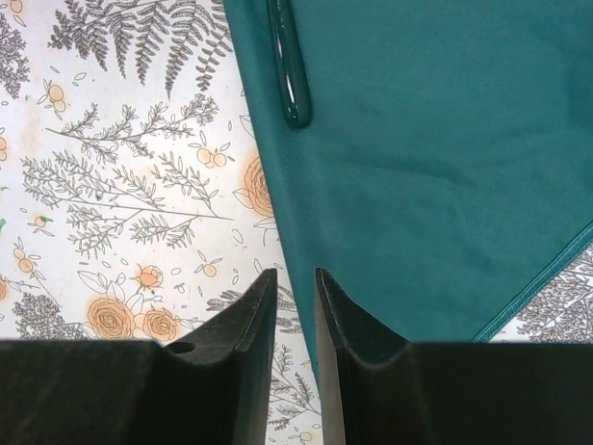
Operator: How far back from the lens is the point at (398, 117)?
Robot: 8.1 in
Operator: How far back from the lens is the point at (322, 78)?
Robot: 8.1 in
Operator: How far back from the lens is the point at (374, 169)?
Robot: 8.5 in
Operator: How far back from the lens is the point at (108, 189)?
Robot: 10.0 in
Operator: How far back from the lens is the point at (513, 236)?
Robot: 8.3 in
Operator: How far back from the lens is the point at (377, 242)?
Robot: 9.0 in
